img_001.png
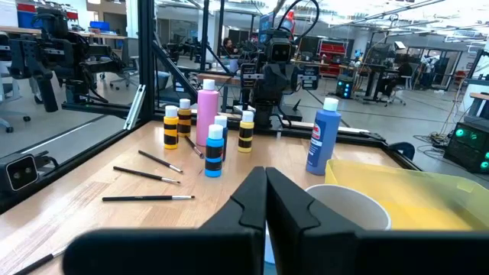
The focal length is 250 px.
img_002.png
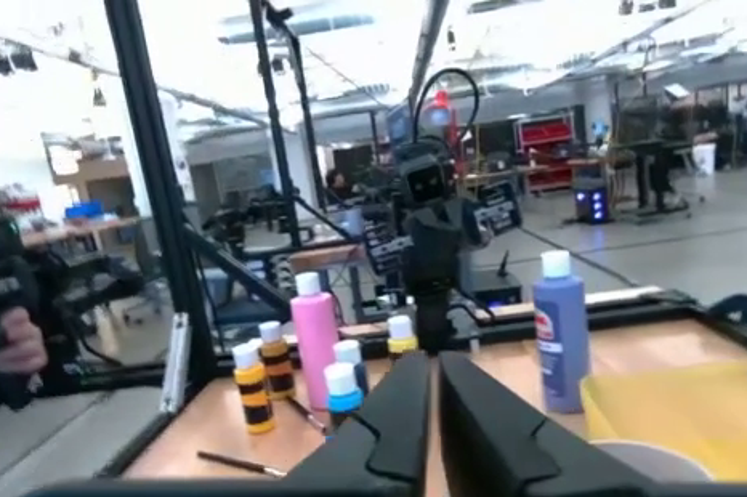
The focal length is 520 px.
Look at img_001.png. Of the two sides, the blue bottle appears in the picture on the right.
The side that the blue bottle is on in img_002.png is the right.
